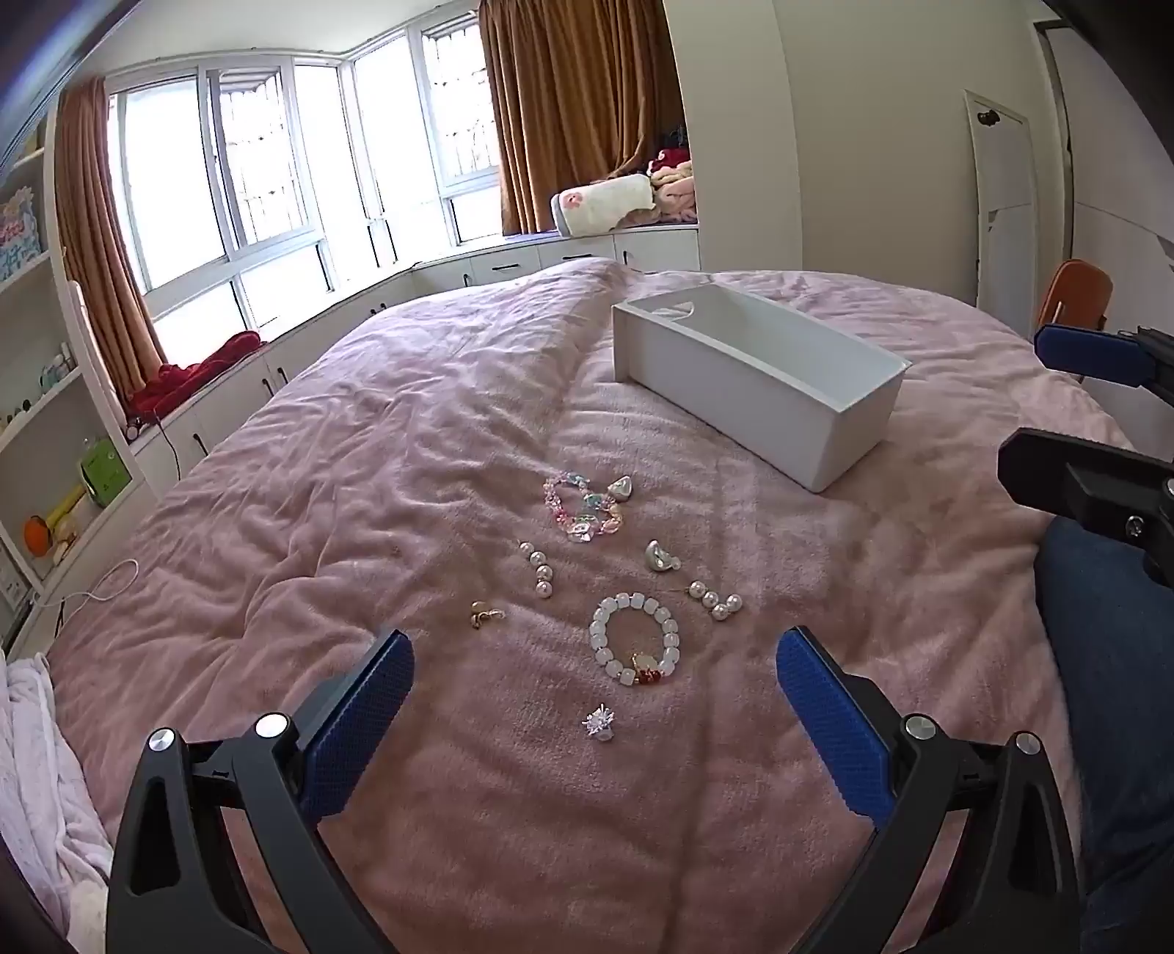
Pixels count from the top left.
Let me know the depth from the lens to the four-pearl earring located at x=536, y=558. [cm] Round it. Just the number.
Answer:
33
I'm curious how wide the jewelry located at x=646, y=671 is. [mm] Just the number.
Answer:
59
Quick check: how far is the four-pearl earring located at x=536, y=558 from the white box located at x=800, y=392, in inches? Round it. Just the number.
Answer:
10
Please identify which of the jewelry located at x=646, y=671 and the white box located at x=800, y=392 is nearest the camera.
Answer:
jewelry
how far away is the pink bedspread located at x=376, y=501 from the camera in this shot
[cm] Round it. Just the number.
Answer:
41
